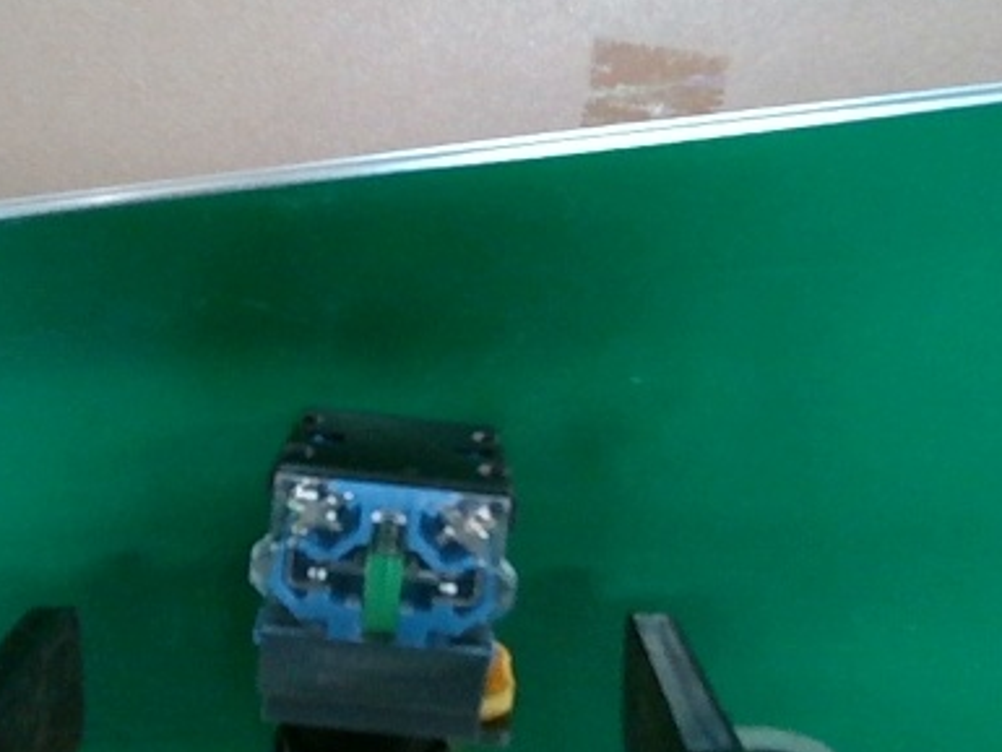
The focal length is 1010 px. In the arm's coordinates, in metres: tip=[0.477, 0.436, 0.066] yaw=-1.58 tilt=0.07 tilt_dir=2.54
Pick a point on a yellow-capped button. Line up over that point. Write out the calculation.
Yellow-capped button: at (378, 586)
Going straight down, the gripper lands at: (361, 644)
Offset right in the image ≈ 0.006 m
Offset up in the image ≈ 0.026 m
Image right, in the arm's axes = (cos(yaw), sin(yaw)) = (cos(-1.58), sin(-1.58)) = (-0.009, -1.000)
Image up, in the arm's axes = (-sin(yaw), cos(yaw)) = (1.000, -0.009)
Move = offset right × image right + offset up × image up = 0.006 × (-0.009, -1.000) + 0.026 × (1.000, -0.009) = (0.026, -0.006) m
Goal = tip + move = (0.477, 0.436) + (0.026, -0.006) = (0.503, 0.430) m
Distance to move = √(0.026² + (-0.006)²) = 0.027 m
Lined up already (within 0.02 m)? 0.027 ≥ 0.02, so no
